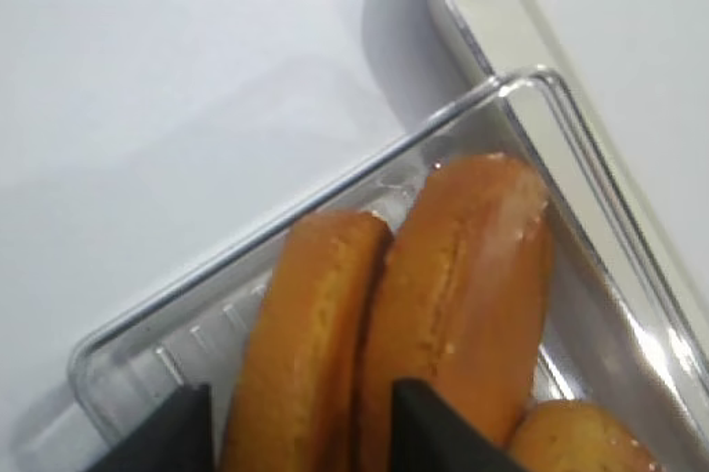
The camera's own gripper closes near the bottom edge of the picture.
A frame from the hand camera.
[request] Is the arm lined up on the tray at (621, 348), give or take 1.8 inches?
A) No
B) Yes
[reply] A
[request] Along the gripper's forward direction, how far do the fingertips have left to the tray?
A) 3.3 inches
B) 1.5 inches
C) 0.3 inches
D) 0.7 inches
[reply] A
